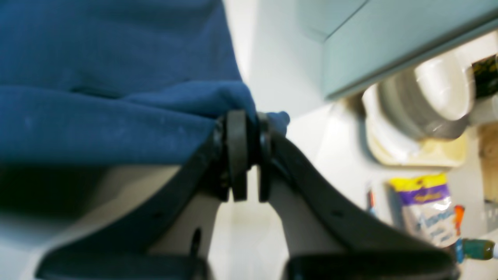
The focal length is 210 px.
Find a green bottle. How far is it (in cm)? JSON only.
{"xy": [479, 249], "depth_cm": 36.2}
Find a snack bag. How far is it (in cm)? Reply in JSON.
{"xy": [429, 217], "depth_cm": 32.0}
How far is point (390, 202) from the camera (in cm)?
34.7
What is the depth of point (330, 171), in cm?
31.1
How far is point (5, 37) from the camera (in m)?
0.18
